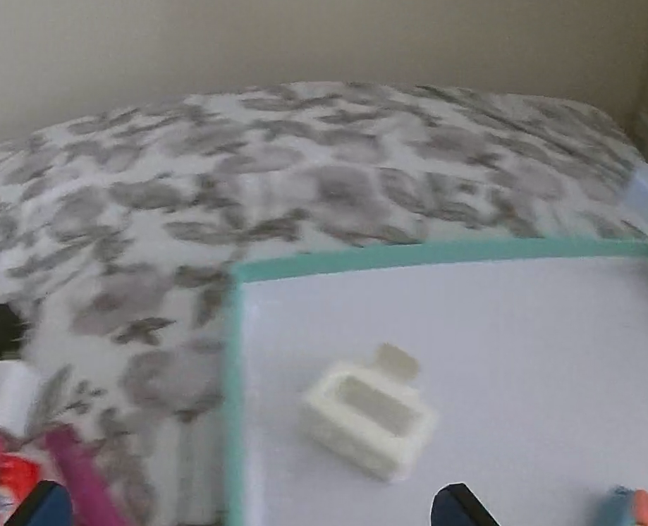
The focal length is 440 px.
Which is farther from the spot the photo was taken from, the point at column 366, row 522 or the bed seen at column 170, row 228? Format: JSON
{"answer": "bed seen at column 170, row 228"}
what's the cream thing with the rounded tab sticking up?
It looks like a small plastic case or dispenser with its flip lid open.
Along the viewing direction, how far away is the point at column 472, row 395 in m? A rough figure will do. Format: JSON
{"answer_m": 0.20}
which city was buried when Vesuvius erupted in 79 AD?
Pompeii, along with Herculaneum
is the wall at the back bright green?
No, the wall is a plain beige-grey.
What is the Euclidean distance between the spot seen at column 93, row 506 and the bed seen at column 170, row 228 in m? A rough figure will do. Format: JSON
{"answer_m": 0.19}
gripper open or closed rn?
It's open, with the two dark fingertips well apart at the bottom edge.
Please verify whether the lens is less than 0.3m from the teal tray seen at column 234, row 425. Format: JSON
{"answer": true}
